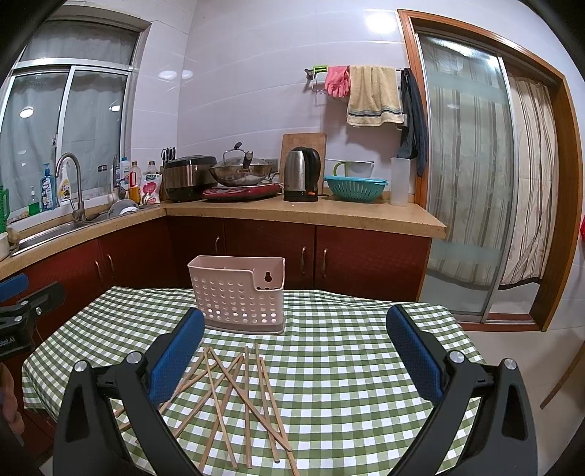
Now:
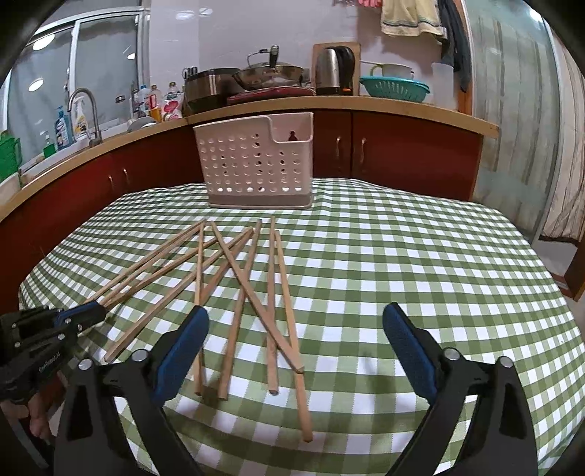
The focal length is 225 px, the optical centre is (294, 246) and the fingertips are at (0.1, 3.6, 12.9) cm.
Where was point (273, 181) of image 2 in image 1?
[254, 315]
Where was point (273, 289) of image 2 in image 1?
[266, 404]
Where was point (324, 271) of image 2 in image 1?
[296, 399]
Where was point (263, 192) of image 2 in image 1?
[246, 322]
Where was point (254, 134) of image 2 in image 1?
[239, 282]
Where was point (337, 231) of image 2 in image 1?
[304, 356]
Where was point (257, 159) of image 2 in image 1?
[242, 299]
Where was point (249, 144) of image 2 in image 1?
[235, 289]
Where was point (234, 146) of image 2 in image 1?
[223, 288]
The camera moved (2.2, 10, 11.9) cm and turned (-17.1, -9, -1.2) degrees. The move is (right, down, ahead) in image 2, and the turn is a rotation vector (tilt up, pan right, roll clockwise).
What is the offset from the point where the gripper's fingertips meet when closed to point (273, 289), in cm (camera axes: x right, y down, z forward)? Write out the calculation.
Same point in image 1: (266, 404)
Lens distortion: too large to triangulate
Depth by eye ≈ 20.4 cm
Right of the camera = (x - centre x) × depth / focal length = (273 - 294) × 20.4 / 225 = -1.9 cm
Down from the camera = (y - centre y) × depth / focal length = (289 - 246) × 20.4 / 225 = 3.9 cm
From the fingertips = (right, down, depth) - fingertips = (-1.9, 3.9, 20.4) - (0.1, 3.6, 12.9) = (-2.0, 0.3, 7.5) cm
Between the fingers? no
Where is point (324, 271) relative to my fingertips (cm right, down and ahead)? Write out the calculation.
Same point in image 1: (296, 399)
Lens distortion: too large to triangulate
Depth by eye ≈ 22.6 cm
Right of the camera = (x - centre x) × depth / focal length = (324 - 294) × 22.6 / 225 = 3.0 cm
Down from the camera = (y - centre y) × depth / focal length = (271 - 246) × 22.6 / 225 = 2.5 cm
From the fingertips = (right, down, depth) - fingertips = (3.0, 2.5, 22.6) - (0.1, 3.6, 12.9) = (2.9, -1.1, 9.7) cm
Between the fingers? no
